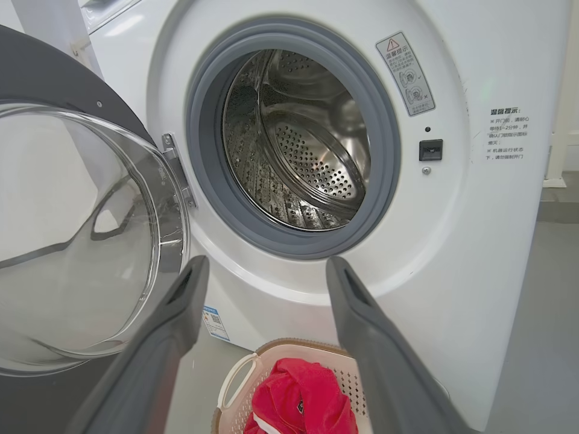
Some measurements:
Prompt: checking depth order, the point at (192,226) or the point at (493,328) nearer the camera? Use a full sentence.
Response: In the depth comparison of the point at (192,226) and the point at (493,328), the closer one is the point at (493,328).

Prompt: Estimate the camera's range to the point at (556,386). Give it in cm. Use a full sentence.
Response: Seen from the camera, the point at (556,386) lies at a depth of 52.3 cm.

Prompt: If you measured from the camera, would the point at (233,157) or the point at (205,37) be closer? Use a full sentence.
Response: The point at (233,157) and the point at (205,37) differ in depth, and the closer of them is the point at (205,37).

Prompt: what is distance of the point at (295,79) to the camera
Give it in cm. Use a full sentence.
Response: Relative to the camera, the point at (295,79) sits at a depth of 63.2 cm.

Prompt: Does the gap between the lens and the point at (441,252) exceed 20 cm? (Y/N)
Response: Y

